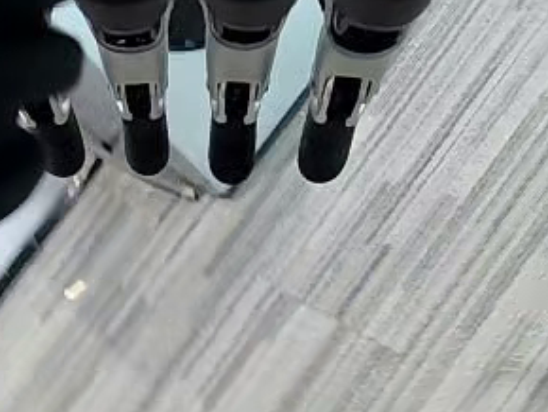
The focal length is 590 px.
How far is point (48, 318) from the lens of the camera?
122.2 centimetres

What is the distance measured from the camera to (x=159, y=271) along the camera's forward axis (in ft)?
3.55

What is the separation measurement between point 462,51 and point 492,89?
10.0cm

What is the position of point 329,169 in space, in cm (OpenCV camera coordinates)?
(2.0, -1.3, 22.9)

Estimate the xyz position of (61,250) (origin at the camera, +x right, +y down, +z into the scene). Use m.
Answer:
(-0.492, 0.097, 1.334)

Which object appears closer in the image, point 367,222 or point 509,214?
point 509,214

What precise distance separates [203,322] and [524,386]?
0.48 m

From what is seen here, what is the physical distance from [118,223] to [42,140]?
1.14 metres

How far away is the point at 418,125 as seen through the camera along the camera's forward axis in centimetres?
92.5

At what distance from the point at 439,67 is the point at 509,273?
375 mm

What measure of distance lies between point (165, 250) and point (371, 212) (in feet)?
1.35

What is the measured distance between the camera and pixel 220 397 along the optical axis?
32.96 inches

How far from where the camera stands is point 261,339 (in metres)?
0.86

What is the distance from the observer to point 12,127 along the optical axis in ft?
0.20

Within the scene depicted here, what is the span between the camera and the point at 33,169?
75 mm

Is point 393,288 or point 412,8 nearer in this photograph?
point 412,8

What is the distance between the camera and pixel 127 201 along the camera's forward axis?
1.27 m

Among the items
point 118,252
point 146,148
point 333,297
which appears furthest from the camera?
point 118,252

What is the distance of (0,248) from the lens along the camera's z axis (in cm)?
130.6

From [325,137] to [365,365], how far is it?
592 millimetres

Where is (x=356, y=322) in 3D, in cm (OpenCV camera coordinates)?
(10.6, 15.2, 78.7)

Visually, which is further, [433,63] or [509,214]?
[433,63]

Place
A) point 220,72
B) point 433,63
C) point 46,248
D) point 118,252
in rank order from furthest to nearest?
point 46,248, point 118,252, point 433,63, point 220,72
